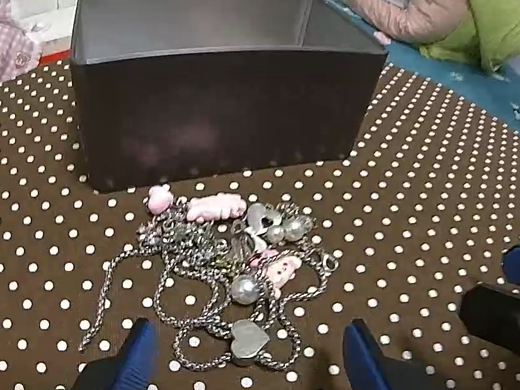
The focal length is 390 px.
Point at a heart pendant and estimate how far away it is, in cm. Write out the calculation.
Location: (251, 338)
Endpoints: (232, 356), (256, 324)
Size in pixels = √((256 − 232)² + (356 − 324)²) = 40 px
True size ≈ 1.4 cm
Depth = focal length × true size ÷ size in pixels = 390 × 1.4 ÷ 40 = 13.7 cm
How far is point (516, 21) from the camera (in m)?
0.946
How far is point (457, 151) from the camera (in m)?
0.243
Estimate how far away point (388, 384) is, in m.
0.079
